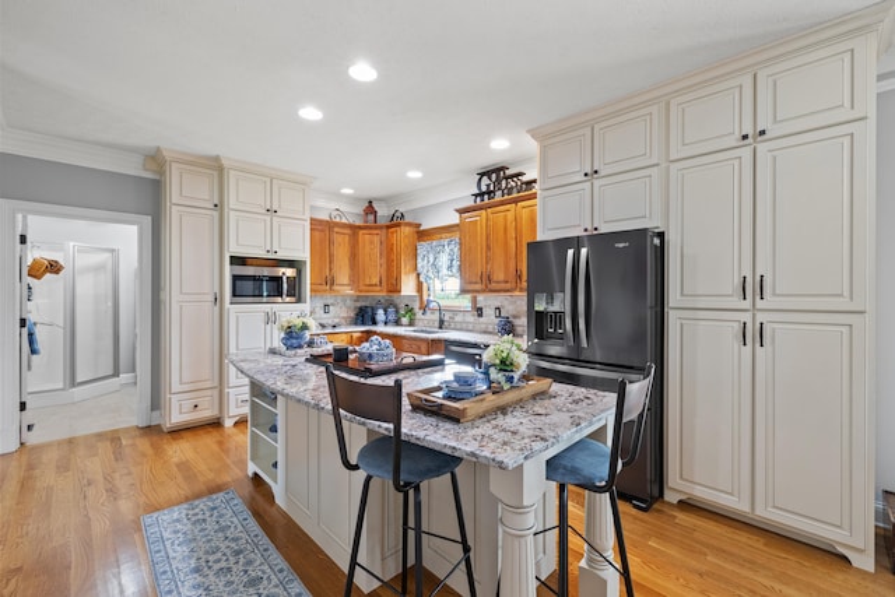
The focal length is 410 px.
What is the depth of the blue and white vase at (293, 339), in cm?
287.9
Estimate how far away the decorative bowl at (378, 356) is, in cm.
227.4
